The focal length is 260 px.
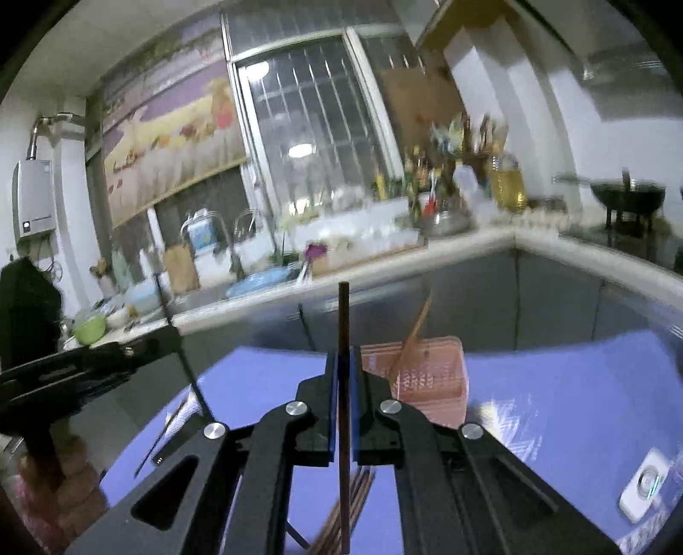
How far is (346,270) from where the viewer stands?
800mm

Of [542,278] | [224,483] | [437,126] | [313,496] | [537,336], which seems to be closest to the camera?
[224,483]

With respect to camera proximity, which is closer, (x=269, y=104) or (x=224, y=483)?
(x=224, y=483)

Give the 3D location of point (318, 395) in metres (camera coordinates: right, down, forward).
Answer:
(-0.009, 0.037, 0.090)

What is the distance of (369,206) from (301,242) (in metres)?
0.37

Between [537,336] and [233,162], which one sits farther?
[233,162]

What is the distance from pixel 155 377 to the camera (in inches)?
31.40

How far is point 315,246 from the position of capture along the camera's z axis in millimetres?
1095

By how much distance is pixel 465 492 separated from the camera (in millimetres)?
54

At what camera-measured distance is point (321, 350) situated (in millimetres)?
814

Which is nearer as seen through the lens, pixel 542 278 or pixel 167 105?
pixel 542 278

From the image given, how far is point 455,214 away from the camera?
0.94 meters

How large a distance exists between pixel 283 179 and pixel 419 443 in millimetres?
1456

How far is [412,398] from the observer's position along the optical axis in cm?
30.8

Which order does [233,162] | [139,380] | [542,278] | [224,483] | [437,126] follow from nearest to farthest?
[224,483]
[542,278]
[139,380]
[437,126]
[233,162]

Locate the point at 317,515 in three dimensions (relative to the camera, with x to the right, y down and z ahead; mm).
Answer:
(-33, 272, 234)

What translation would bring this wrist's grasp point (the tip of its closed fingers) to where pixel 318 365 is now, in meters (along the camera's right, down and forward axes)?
(-0.057, 0.122, 0.425)

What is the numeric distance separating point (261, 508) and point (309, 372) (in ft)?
1.68

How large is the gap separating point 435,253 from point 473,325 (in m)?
0.30

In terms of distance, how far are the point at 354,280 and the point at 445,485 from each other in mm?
708

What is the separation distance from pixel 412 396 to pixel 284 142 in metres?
1.42

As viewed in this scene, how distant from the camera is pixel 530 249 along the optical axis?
0.67 m

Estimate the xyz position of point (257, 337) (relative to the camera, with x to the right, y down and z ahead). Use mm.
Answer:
(-277, 142, 800)

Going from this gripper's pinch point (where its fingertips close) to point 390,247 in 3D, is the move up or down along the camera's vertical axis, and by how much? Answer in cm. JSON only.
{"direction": "up", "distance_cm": 18.1}

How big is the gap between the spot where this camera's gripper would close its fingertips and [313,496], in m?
0.27

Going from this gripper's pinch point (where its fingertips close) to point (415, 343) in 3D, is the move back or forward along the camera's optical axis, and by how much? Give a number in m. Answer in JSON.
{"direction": "forward", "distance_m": 0.193}

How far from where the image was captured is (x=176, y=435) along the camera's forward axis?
0.39 metres
